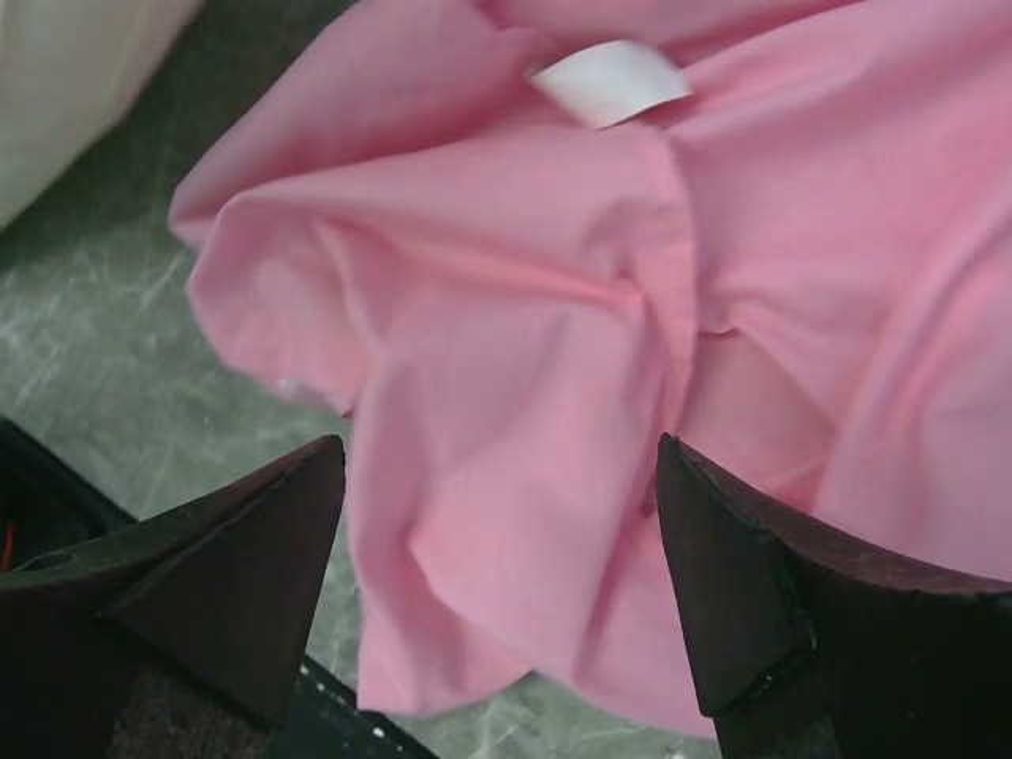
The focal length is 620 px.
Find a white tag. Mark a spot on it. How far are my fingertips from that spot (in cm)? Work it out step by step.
Where the fingertips would meet: at (496, 453), depth ≈ 14.9 cm
White tag: at (609, 79), depth ≈ 22.2 cm
Ahead = object depth - fingertip depth = 22.2 - 14.9 = 7.3 cm
Right of the fingertips ≈ 3.8 cm
Down from the fingertips ≈ -12.5 cm
Straight-line distance = √(ahead² + right² + down²) = √(7.3² + 3.8² + (-12.5)²) = 15.0 cm
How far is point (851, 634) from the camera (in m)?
0.060
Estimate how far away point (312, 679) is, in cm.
33.0
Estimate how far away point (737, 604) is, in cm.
9.2
